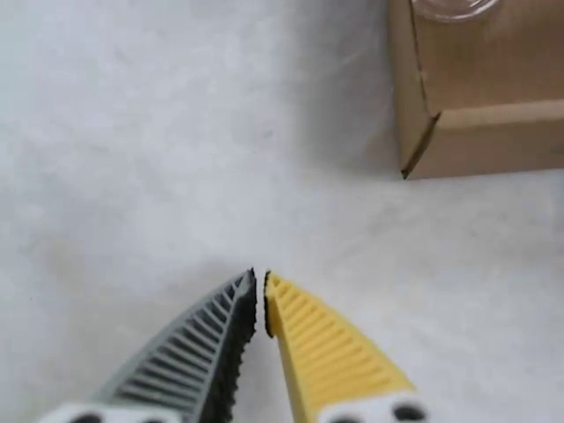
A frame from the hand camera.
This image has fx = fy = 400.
### Depth comparison between the surface at (382,133) and the surface at (14,27): which is farther?
Options: the surface at (14,27) | the surface at (382,133)
the surface at (14,27)

### Is the gap between the camera and the surface at (549,64) smaller than 300 millimetres?
Options: No | Yes
Yes

### From where this photo was taken, how far away is the surface at (199,338)?
Options: 100 millimetres | 352 millimetres | 187 millimetres
100 millimetres

